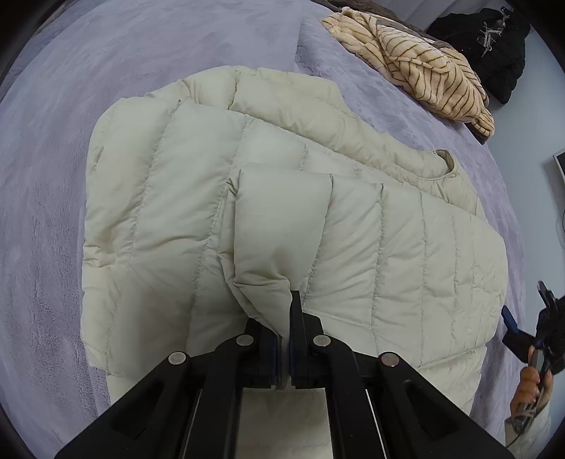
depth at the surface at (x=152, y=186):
9.7 centimeters
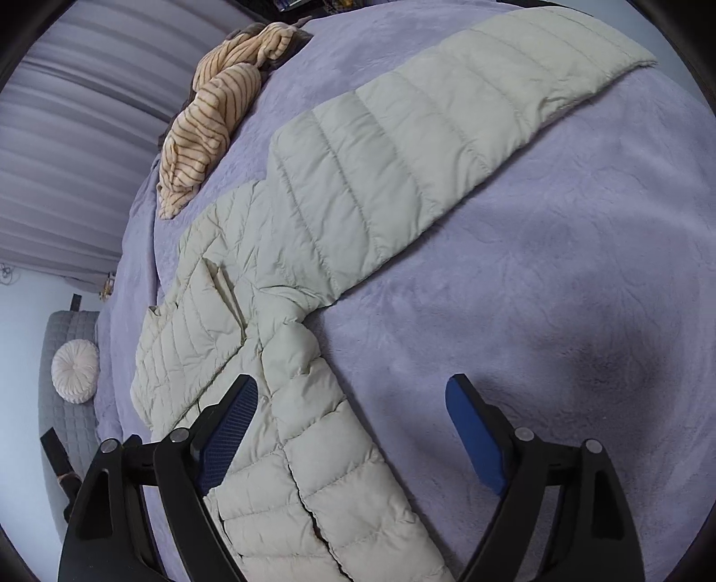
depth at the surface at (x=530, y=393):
11.6 centimeters
